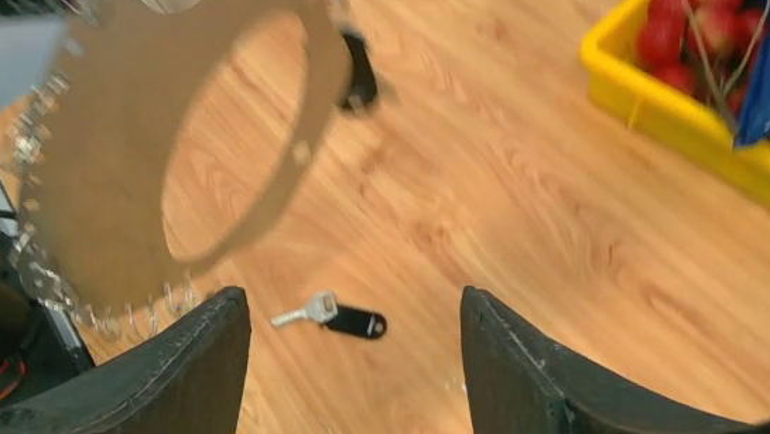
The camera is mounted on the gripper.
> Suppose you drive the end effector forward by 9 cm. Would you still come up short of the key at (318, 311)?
yes
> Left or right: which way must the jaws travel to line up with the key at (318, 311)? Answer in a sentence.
From the hand's current position, the key at (318, 311) is to the left.
